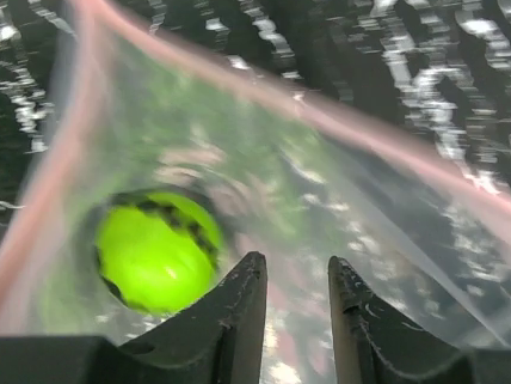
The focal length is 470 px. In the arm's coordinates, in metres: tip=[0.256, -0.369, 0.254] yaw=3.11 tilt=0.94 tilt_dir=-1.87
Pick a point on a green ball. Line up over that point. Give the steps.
Green ball: at (157, 241)
Where the gripper would land: (212, 241)
Offset right in the picture ~ -0.036 m
Offset up in the picture ~ 0.001 m
Picture right, in the arm's axes = (cos(yaw), sin(yaw)) = (cos(3.11), sin(3.11)) = (-1.000, 0.032)
Picture up, in the arm's axes = (-sin(yaw), cos(yaw)) = (-0.032, -1.000)
Move = offset right * picture right + offset up * picture up = -0.036 * (-1.000, 0.032) + 0.001 * (-0.032, -1.000) = (0.036, -0.002) m
New position = tip + move = (0.256, -0.369) + (0.036, -0.002) = (0.292, -0.371) m
Length of the move = sqrt(0.036**2 + (-0.002)**2) = 0.036 m
Lined up before moving (within 0.02 m)? 0.036 >= 0.02, so no
